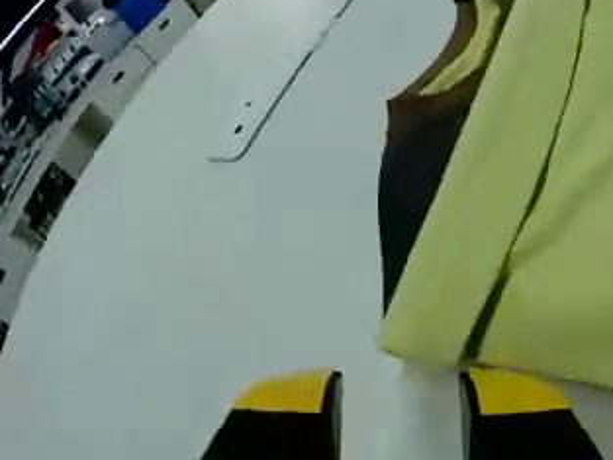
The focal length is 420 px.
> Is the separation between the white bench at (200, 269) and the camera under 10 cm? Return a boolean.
false
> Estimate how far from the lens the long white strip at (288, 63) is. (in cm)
37.2 cm
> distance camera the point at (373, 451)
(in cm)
14.2 cm
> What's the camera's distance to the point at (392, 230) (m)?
0.181 m
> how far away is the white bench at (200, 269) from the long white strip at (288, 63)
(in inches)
8.3 in
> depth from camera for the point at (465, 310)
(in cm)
13.4 cm
